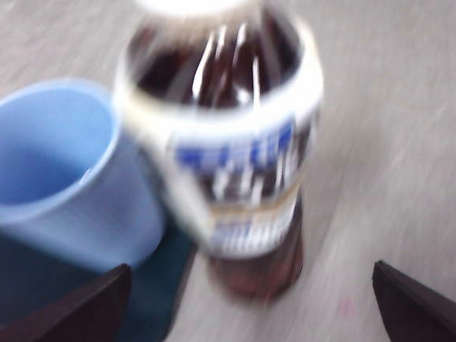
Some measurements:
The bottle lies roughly 6.7 centimetres from the fingertips.
